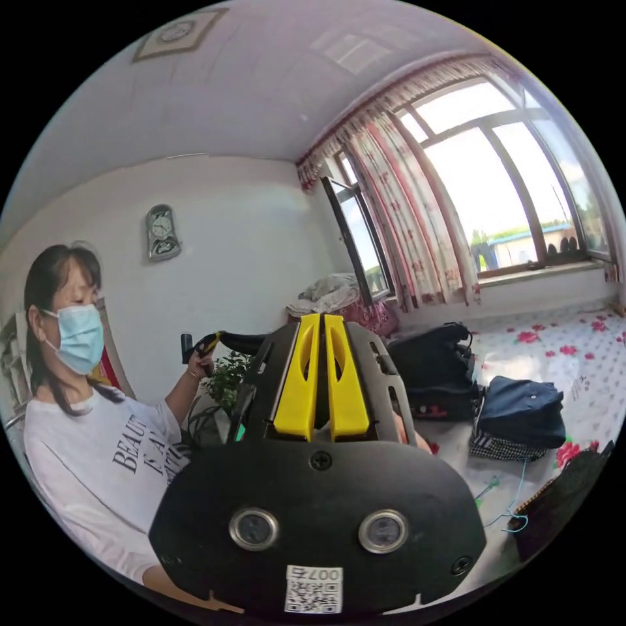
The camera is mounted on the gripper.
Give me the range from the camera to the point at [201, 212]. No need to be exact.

1.3 m.

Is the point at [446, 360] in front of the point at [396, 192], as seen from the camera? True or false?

True.

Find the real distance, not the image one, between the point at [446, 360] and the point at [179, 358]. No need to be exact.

1.6 m.

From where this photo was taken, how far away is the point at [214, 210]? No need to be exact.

1.3 m.

